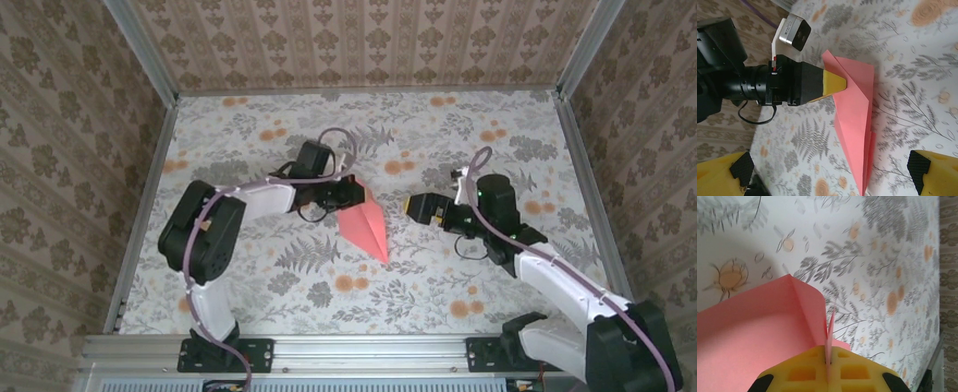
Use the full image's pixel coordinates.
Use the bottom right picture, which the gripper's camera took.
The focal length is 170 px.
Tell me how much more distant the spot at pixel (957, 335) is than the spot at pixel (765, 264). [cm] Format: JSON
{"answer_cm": 48.2}
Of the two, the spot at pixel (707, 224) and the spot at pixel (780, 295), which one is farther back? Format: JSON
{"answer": "spot at pixel (780, 295)"}
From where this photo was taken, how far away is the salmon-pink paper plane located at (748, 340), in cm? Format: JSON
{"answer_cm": 11.2}
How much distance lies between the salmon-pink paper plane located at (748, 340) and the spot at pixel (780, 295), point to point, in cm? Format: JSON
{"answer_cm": 3.7}
